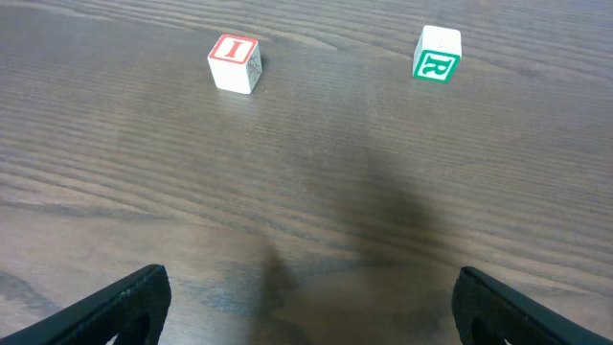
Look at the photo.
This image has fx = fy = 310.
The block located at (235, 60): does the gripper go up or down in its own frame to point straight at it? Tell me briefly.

It's up in the gripper's frame.

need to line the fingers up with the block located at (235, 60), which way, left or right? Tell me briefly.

Confirmed: left.

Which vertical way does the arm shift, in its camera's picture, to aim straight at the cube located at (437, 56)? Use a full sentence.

It has to go up to point at the cube located at (437, 56).

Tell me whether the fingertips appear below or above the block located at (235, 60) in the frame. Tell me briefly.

In the frame, the fingertips are below the block located at (235, 60).

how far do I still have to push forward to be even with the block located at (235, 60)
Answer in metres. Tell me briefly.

It's 0.169 m.

